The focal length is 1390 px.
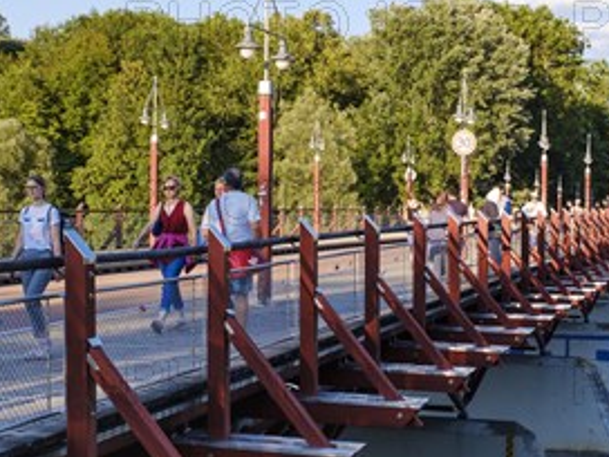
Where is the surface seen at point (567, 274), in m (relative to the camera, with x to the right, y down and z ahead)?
(5.09, 0.89, 26.76)

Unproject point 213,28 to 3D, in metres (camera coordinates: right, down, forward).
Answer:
(-4.83, -10.69, 74.66)

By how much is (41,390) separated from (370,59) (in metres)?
69.7

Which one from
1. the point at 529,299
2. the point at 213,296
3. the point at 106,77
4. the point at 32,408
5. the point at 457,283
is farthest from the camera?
the point at 106,77

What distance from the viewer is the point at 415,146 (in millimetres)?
71122

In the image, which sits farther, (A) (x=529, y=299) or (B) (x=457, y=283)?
(A) (x=529, y=299)

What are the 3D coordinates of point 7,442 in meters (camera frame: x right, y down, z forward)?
(-1.46, 1.05, 6.86)

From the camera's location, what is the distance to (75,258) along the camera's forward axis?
23.3 ft

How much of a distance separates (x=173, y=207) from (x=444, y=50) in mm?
62161

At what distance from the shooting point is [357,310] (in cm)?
1491

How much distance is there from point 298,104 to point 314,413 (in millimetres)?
54809

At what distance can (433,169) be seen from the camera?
70753mm

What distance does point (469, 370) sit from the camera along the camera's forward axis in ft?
43.5

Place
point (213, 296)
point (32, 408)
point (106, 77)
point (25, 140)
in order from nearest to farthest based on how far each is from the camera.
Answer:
1. point (32, 408)
2. point (213, 296)
3. point (25, 140)
4. point (106, 77)

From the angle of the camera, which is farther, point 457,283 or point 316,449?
point 457,283

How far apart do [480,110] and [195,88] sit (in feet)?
54.9

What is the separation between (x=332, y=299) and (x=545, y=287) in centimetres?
972

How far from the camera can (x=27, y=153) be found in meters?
56.9

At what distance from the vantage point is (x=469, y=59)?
243 feet

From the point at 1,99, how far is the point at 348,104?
771 inches

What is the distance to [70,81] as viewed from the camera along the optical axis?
69.8 m

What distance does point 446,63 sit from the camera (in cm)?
7337

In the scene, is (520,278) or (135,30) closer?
(520,278)
